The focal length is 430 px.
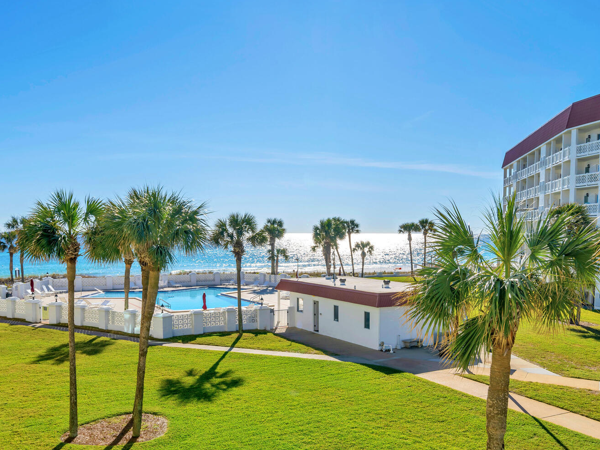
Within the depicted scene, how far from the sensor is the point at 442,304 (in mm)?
6111

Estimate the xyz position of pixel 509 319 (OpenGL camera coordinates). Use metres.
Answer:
(2.77, -1.25, -5.53)

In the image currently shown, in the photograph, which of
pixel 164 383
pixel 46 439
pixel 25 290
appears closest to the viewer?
pixel 46 439

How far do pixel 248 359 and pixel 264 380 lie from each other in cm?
318

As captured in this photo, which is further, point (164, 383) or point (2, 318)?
point (2, 318)

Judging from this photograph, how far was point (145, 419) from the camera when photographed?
1200cm

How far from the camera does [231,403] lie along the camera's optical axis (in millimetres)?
13008

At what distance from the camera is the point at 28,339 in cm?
2114

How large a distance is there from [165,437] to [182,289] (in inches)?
1424

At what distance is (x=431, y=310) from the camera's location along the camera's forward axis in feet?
20.2

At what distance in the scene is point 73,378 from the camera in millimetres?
10591

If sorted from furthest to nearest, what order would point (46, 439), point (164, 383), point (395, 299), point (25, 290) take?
point (25, 290), point (395, 299), point (164, 383), point (46, 439)

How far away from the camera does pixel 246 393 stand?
13.9 metres

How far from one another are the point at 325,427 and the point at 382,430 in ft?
4.85

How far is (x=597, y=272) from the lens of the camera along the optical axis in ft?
19.5

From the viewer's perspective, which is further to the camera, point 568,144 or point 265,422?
point 568,144

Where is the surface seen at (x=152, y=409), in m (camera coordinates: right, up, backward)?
(-4.23, -5.35, -12.60)

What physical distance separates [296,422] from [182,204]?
6.54 m

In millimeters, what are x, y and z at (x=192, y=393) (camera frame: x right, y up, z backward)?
(-3422, -5416, -13905)

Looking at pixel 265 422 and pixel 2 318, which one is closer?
pixel 265 422

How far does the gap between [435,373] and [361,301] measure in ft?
17.5

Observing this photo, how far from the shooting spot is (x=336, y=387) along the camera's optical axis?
572 inches

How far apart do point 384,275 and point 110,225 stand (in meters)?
48.1
